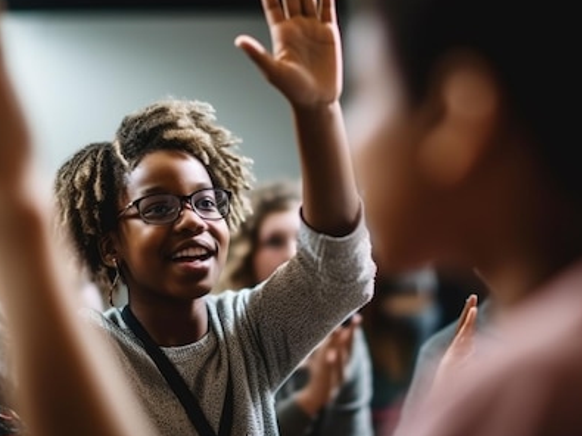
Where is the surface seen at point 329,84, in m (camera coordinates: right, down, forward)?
(0.03, -0.11, 0.73)

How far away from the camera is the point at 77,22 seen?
8.01 ft

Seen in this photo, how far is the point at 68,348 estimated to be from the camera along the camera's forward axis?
16.0 inches

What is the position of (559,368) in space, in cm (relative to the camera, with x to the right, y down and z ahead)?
(13, 7, 44)

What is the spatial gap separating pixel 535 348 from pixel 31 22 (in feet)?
6.93

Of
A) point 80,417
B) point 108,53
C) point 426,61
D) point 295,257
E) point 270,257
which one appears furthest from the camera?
point 108,53

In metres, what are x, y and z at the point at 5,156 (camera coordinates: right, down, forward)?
(-0.13, -0.03, 0.41)

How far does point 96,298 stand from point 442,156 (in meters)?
0.67

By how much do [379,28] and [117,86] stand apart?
1.58 metres

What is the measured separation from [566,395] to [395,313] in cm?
233

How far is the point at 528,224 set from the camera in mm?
503

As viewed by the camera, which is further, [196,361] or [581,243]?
[196,361]

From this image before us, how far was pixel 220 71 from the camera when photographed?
202 centimetres

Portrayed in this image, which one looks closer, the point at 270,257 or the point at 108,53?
the point at 270,257

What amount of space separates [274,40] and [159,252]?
0.75 feet

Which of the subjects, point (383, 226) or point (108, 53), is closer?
point (383, 226)

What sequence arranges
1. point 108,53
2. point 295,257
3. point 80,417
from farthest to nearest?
1. point 108,53
2. point 295,257
3. point 80,417

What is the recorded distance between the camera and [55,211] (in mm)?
863

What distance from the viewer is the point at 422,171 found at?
0.52 m

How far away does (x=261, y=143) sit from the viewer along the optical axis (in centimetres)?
198

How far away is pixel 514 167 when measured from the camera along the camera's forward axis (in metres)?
0.50

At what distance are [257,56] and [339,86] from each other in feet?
0.28

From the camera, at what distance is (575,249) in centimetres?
49
